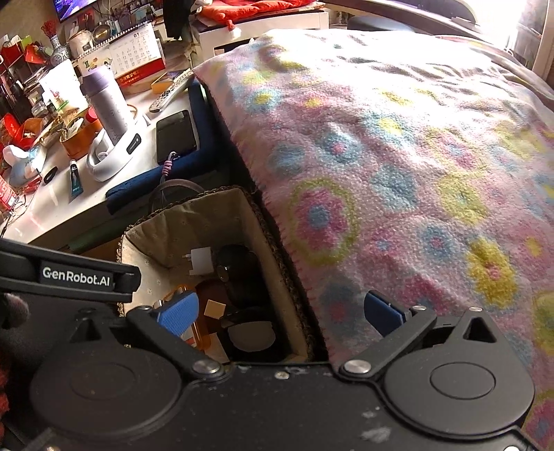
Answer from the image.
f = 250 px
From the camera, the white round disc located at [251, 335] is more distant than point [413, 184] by 72 mm.
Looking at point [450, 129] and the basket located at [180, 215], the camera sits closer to point [450, 129].
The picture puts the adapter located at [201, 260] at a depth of 319 mm.
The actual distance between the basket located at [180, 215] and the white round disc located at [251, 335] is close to 169 mm.
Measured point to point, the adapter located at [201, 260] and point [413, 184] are 260 mm apart.
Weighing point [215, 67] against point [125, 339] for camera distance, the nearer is point [125, 339].
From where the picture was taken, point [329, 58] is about 365 mm away.
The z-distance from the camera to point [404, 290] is 165 mm.
